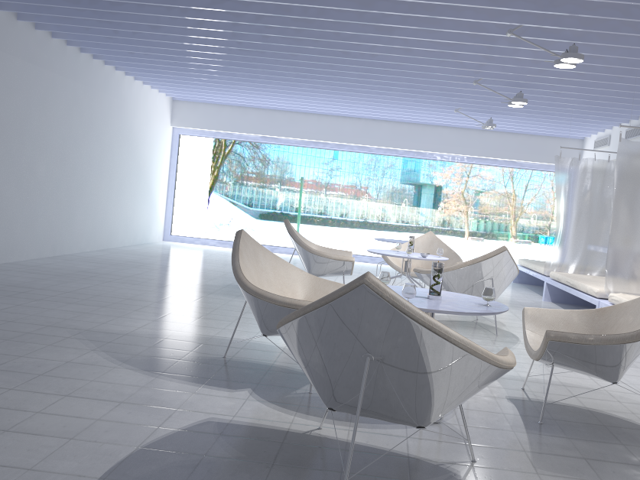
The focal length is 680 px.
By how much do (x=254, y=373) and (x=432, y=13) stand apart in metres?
3.09

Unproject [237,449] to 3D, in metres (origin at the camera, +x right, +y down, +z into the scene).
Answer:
(-0.31, 0.79, 2.57)

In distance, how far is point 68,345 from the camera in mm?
3919

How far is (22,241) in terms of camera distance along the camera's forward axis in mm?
7458

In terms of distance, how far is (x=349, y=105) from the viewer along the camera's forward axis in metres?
10.4

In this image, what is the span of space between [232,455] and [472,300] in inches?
62.3

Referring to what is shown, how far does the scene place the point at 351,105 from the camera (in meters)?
10.4

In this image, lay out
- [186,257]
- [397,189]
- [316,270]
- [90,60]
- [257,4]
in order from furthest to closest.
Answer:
[397,189], [186,257], [90,60], [316,270], [257,4]

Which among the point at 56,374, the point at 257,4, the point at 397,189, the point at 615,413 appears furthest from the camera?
the point at 397,189

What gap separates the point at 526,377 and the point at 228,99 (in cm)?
853

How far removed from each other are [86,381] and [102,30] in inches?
197

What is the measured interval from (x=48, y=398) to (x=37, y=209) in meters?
5.24

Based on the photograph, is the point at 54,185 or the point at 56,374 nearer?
the point at 56,374

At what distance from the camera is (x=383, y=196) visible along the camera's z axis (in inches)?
523

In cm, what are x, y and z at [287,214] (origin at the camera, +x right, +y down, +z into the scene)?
(-63, -51, 1349)

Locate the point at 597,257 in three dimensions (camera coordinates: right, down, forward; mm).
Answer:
(3547, 230, 8522)

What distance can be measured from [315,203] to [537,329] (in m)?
9.77

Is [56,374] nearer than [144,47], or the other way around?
[56,374]

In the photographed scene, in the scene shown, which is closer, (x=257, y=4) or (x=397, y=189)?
(x=257, y=4)

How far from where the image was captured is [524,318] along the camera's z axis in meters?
3.90

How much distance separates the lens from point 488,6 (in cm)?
475

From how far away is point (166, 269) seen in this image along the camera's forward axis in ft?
26.1

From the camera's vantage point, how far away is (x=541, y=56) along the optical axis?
19.9 feet
